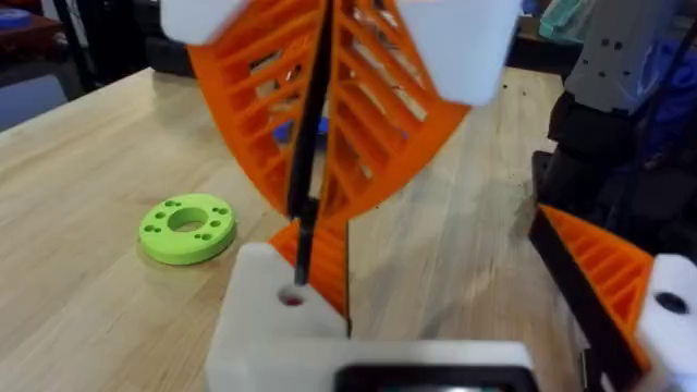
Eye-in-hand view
Seen from the camera, the twin at pixel (595, 271) lies at a depth of 19 centimeters.
From where the picture was taken, the spot at (300, 139) is about 13 centimeters away.
Between the spot at (357, 97) and the spot at (577, 245), the greater distance from the camera belongs to the spot at (577, 245).
From the viewpoint, the spot at (329, 280) is farther than the spot at (334, 331) by approximately 3 centimeters.
The distance between the lens and the spot at (650, 367) is 13 centimeters.
